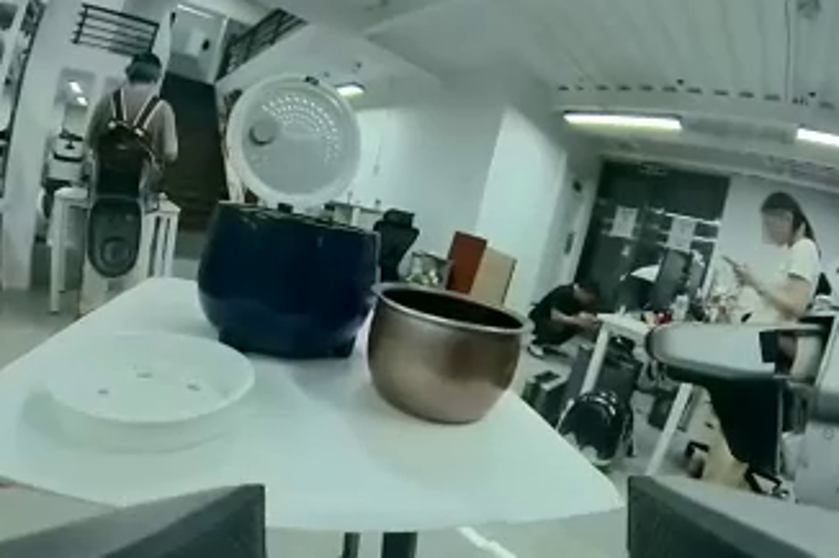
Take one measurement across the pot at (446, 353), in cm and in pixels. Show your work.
True size ≈ 19.0 cm
Opposite edges: (368, 339), (513, 375)
Apparent size = √((513 - 368)² + (375 - 339)²) = 149 px
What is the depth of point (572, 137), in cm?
457.7
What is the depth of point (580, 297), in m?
3.609
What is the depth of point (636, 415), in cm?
272.2
